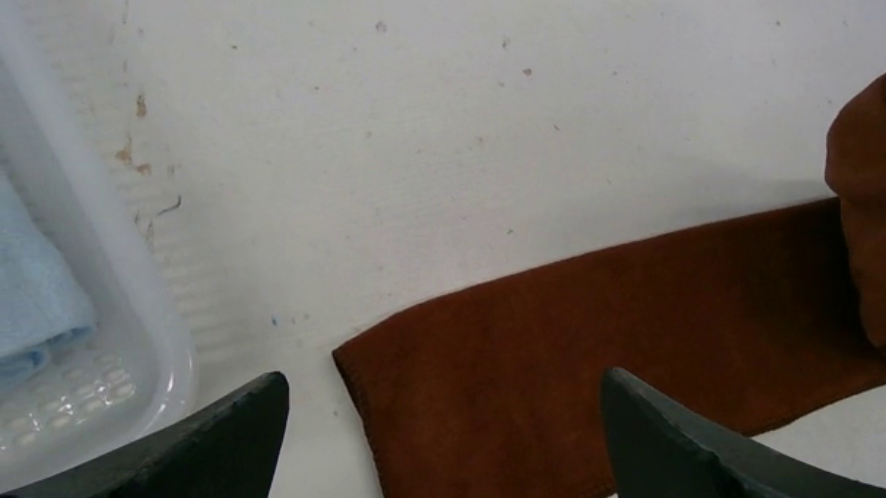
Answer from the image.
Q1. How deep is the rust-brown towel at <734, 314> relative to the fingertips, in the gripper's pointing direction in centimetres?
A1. ~16.3 cm

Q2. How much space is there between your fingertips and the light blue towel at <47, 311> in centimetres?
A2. ~21.2 cm

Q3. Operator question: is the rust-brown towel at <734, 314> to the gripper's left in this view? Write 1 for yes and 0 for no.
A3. 0

